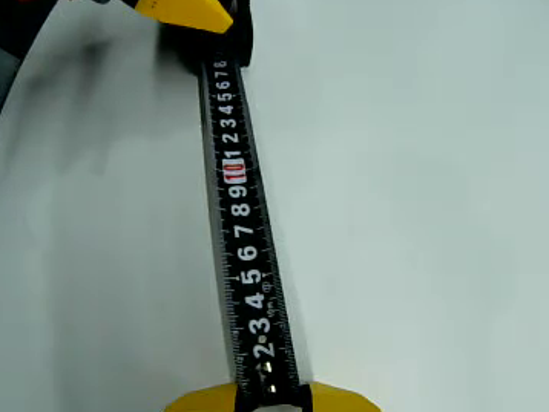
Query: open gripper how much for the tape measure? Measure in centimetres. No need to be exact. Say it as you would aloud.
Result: Two centimetres
